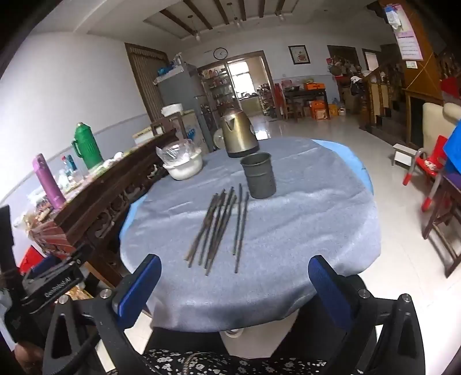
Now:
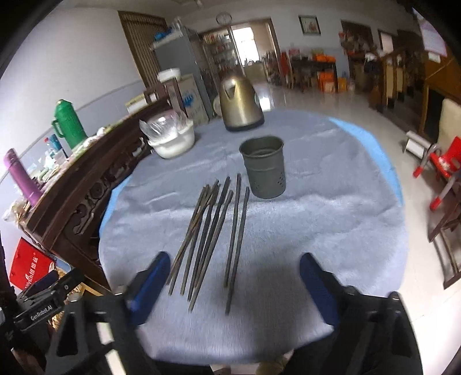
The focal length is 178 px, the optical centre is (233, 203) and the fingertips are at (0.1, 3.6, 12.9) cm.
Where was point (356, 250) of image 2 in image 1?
[331, 222]
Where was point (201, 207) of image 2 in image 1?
[212, 208]
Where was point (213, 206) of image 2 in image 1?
[222, 207]
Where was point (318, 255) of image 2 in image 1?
[302, 228]
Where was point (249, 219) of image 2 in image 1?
[249, 212]
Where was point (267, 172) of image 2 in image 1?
[260, 176]
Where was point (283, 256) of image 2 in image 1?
[275, 231]
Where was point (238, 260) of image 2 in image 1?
[242, 238]
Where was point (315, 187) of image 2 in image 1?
[299, 187]
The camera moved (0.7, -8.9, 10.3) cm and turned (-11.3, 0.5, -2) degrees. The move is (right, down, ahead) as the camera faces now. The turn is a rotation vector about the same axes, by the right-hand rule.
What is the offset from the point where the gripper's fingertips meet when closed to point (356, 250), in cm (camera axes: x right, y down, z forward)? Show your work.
Match in image 1: (331, 222)
Lens distortion: too large to triangulate
Depth: about 21.6 cm
Right of the camera: about 18.8 cm
Down from the camera: about 7.1 cm
Offset = (right, down, depth) - fingertips = (18.8, 7.1, 21.6) - (0.1, 3.6, 12.9) = (18.7, 3.5, 8.7) cm
Between the fingers? no
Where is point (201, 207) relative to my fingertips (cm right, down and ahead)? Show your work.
Match in image 1: (212, 208)
Lens distortion: small
Corrected for the turn = (212, 208) rotated by (11.3, -0.5, 2) degrees = (211, 172)
Parallax in y = 172 - 207 = -35 px
Pixels from centre = 172 - 203 = -31 px
Depth = (focal length * move down - pixels from centre * move ahead) / parallax = (178 * (-8.9) - (-31) * 10.3) / (-35) = (-1584.2 - (-319.3)) / (-35) = -1264.9 / (-35) = 36.1 cm
Right of the camera = (x - centre x) * depth / focal length = (201 - 233) * 36.1 / 178 = -6.5 cm
Down from the camera = (y - centre y) * depth / focal length = (207 - 203) * 36.1 / 178 = 0.8 cm
Offset = (right, down, depth) - fingertips = (-6.5, 0.8, 36.1) - (0.1, 3.6, 12.9) = (-6.6, -2.8, 23.2) cm
Between the fingers? no
